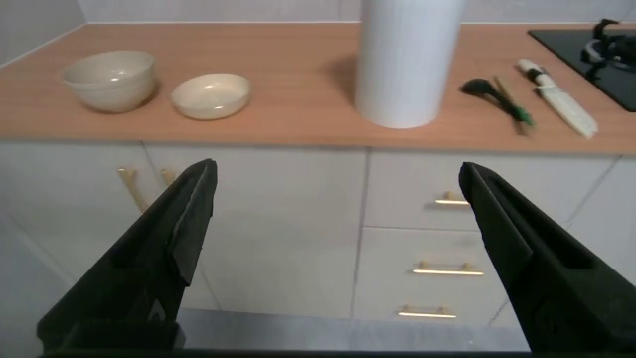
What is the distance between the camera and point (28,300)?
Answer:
about 81.4 centimeters
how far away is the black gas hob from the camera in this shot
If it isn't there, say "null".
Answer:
about 70.3 centimeters
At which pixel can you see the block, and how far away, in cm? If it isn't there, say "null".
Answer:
null
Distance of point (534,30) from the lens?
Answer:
about 82.8 centimeters
